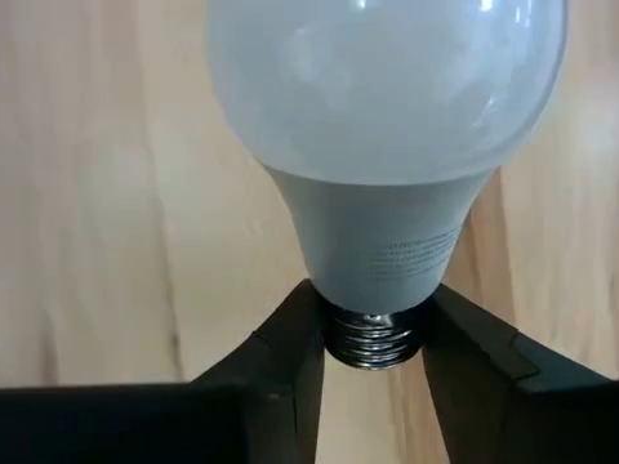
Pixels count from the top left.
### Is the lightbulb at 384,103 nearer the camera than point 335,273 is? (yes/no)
yes

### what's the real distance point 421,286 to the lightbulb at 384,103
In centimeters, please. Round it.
It's about 4 cm.

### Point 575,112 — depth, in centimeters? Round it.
I'd say 17 cm.

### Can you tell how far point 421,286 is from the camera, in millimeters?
Around 80 mm.

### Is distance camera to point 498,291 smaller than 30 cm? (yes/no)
yes

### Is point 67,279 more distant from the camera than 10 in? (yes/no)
no

